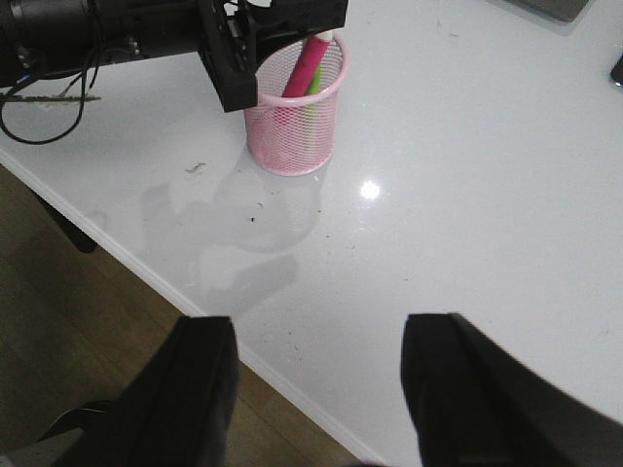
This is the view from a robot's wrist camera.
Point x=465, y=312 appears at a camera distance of 37.2 cm.
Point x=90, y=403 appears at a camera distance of 108.1 cm.
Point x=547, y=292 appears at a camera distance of 38.1 cm.
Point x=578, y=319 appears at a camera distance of 37.1 cm.
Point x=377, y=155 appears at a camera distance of 44.1 cm.
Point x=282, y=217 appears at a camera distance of 40.8 cm.
